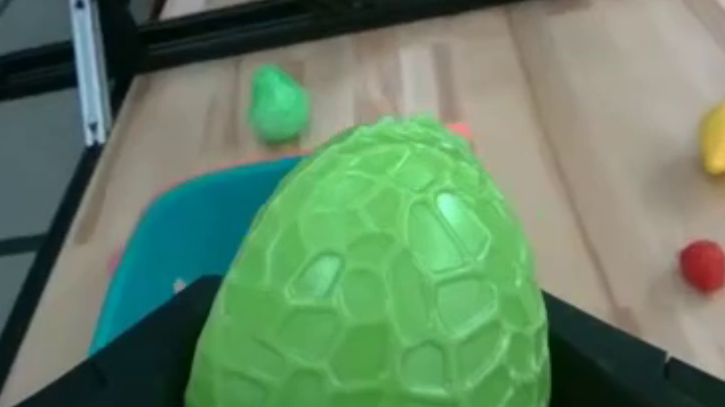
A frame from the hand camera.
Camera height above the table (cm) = 32.5
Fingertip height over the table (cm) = 23.6
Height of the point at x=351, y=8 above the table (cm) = 1.9
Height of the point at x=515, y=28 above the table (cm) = 0.0
